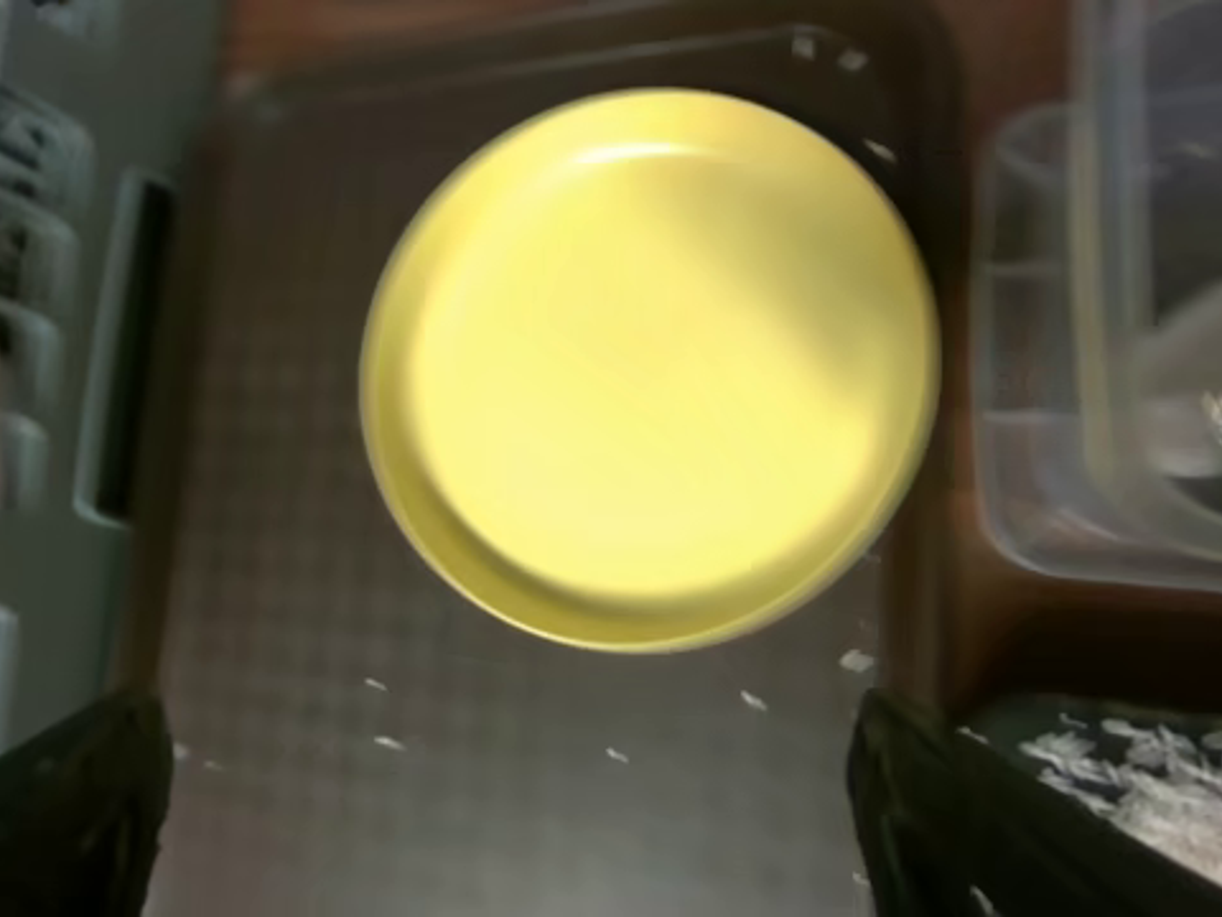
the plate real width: 18.7 centimetres
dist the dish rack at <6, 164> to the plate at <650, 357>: 24.5 centimetres
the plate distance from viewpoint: 28.3 centimetres
